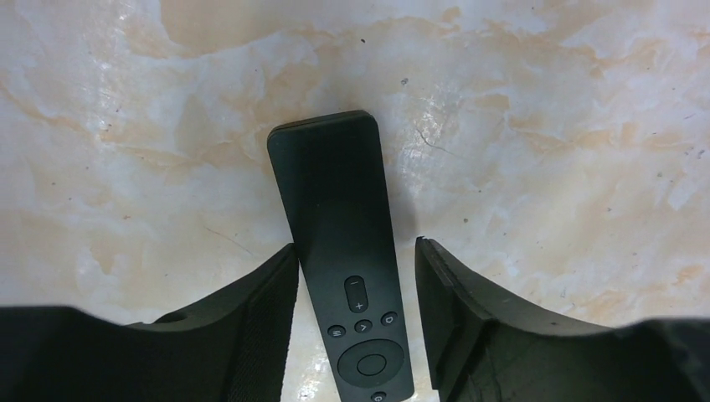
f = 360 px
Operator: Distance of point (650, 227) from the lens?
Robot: The camera is 17.6cm from point (650, 227).
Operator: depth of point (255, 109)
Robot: It's roughly 12.6cm from the lens.
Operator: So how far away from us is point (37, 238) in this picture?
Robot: Somewhere near 13.4cm.
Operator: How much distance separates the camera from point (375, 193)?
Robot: Depth: 13.4cm.
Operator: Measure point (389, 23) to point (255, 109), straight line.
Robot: My estimate is 5.4cm.
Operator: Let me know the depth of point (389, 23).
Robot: It's roughly 12.0cm from the lens.
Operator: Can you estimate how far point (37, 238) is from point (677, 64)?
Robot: The distance is about 25.6cm.
